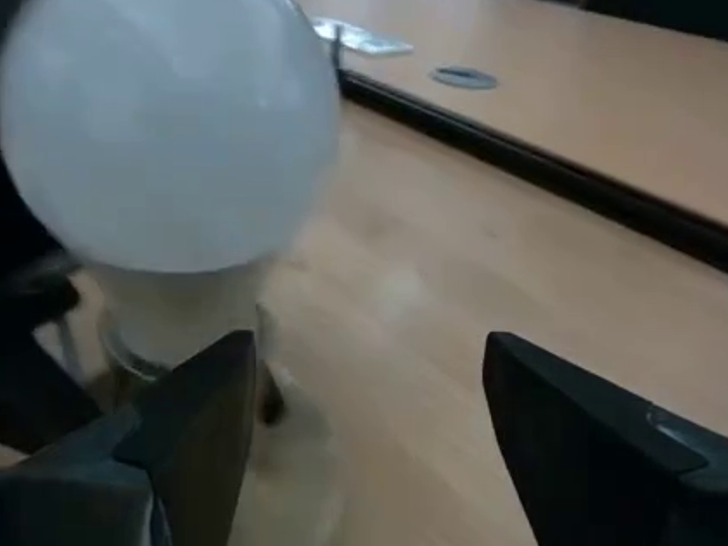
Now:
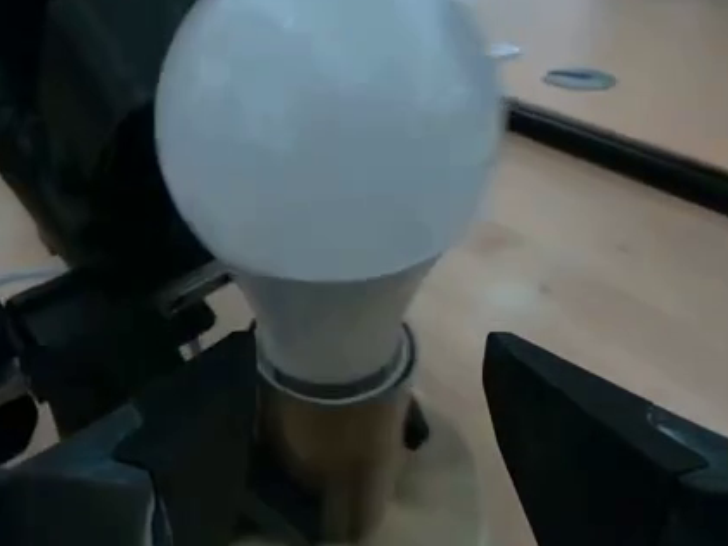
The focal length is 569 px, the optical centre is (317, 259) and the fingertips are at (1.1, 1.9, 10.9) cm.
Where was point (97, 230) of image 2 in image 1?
out of view
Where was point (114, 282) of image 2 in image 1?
out of view
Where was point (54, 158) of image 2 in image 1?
out of view
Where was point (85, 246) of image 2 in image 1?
out of view
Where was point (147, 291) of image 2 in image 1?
[5, 271]
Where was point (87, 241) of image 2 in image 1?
out of view
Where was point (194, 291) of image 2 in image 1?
[56, 271]
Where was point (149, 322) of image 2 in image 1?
[3, 304]
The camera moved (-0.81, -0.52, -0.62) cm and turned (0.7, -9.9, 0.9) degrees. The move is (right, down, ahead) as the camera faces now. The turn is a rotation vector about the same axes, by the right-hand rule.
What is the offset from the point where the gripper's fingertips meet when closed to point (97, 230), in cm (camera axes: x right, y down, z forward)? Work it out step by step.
Same point in image 1: out of view, so can't triangulate
Depth ≈ 16.1 cm
Right of the camera = (x - centre x) × depth / focal length = (97 - 317) × 16.1 / 569 = -6.2 cm
Down from the camera = (y - centre y) × depth / focal length = (230 - 259) × 16.1 / 569 = -0.8 cm
From the fingertips = (right, down, depth) - fingertips = (-6.2, -0.8, 16.1) - (1.1, 1.9, 10.9) = (-7.3, -2.7, 5.2) cm
Between the fingers? no
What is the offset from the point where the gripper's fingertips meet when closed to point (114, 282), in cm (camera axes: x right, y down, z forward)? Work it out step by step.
Same point in image 1: out of view, so can't triangulate
Depth ≈ 16.0 cm
Right of the camera = (x - centre x) × depth / focal length = (114 - 317) × 16.0 / 569 = -5.7 cm
Down from the camera = (y - centre y) × depth / focal length = (282 - 259) × 16.0 / 569 = 0.6 cm
From the fingertips = (right, down, depth) - fingertips = (-5.7, 0.6, 16.0) - (1.1, 1.9, 10.9) = (-6.8, -1.3, 5.1) cm
Between the fingers? no
